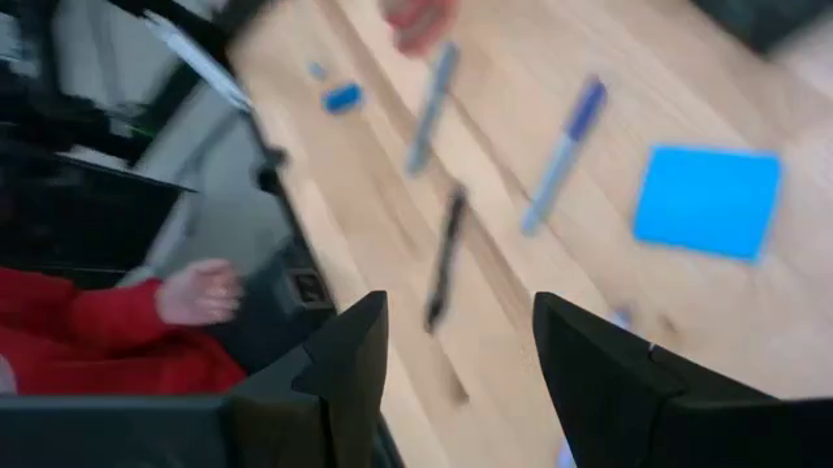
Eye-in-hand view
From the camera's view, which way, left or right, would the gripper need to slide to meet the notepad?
right
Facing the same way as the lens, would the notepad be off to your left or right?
right
